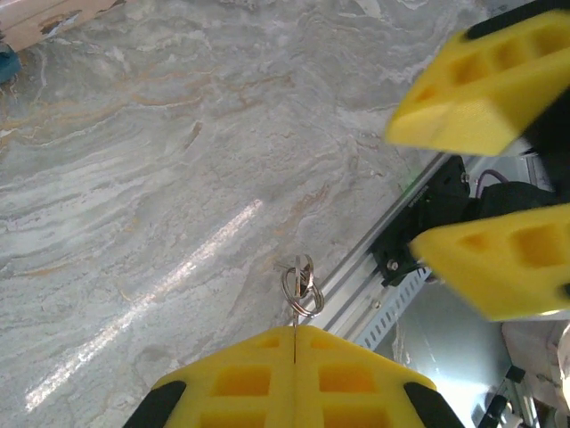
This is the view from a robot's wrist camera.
Question: How far apart, point to point, are the surface at (239, 337) and the surface at (28, 201)? Report lengths in meters.
Answer: 0.195 meters

Question: depth of the surface at (28, 201)
Report lengths in meters.
Answer: 0.213 meters

Question: I need to know which of the surface at (126, 281) and the surface at (424, 207) is farther from the camera.
Answer: the surface at (424, 207)

Question: camera to the surface at (239, 337) distance pls
Report lengths in meters.
Answer: 0.314 meters

Question: What's the distance from my viewpoint to the surface at (109, 63)? Report lengths in meters.
Answer: 0.228 meters

Question: Give the depth of the surface at (500, 74) relative to the camera. Report lengths in meters.
Answer: 0.103 meters

Question: Tell me the distance between the surface at (30, 334) and the surface at (126, 281). Report lengths in meters.
Answer: 0.064 meters

Question: How far from the camera would you say the surface at (30, 334) is? Report lengths in meters.
Answer: 0.223 meters

